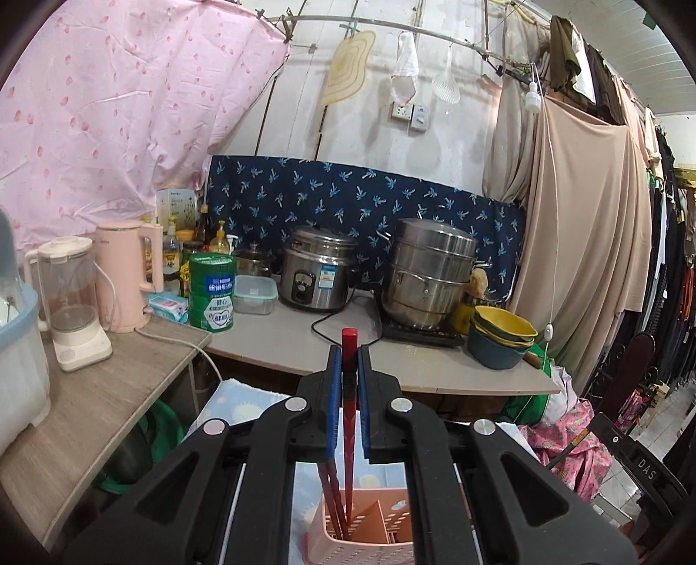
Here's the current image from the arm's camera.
how far between the surface at 328,157 and the surface at 458,237
697 millimetres
how far away is the surface at 274,168 from the camera in this shot
1008 millimetres
Work out whether the surface at 290,65 or the surface at 458,237 is the more distant one.
The surface at 290,65
